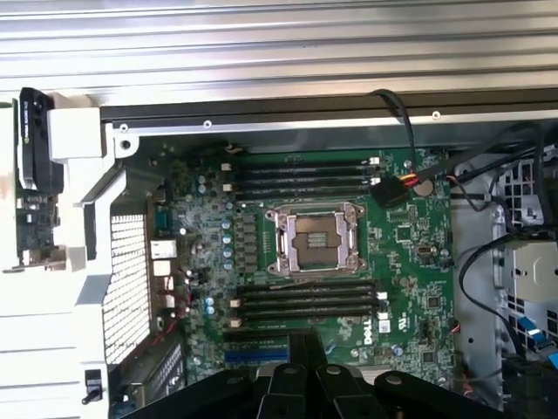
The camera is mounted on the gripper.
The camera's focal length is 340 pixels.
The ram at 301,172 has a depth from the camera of 0.357 m.
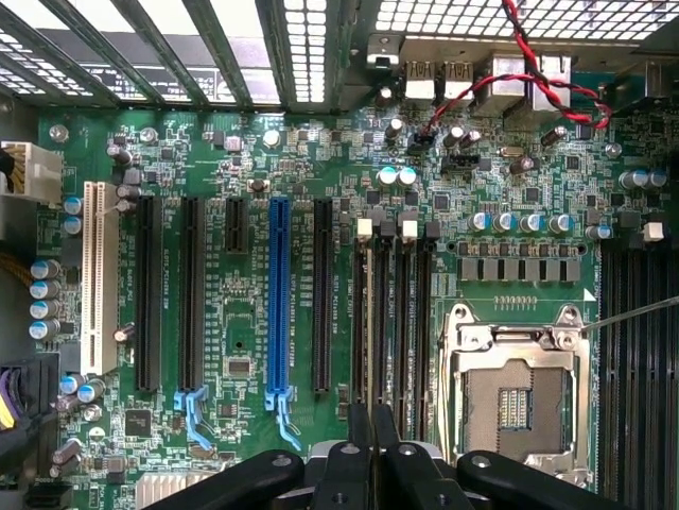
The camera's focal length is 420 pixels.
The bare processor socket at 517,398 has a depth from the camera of 0.206 m.
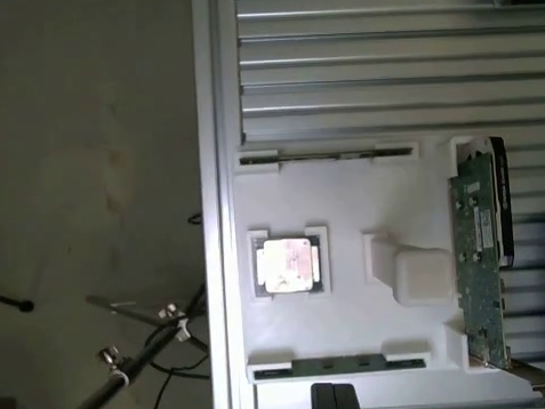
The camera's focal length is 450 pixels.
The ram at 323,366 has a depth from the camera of 0.352 m.
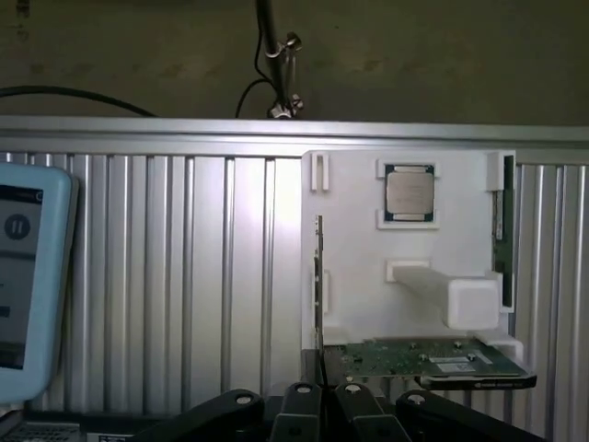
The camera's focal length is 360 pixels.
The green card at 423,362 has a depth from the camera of 0.287 m.
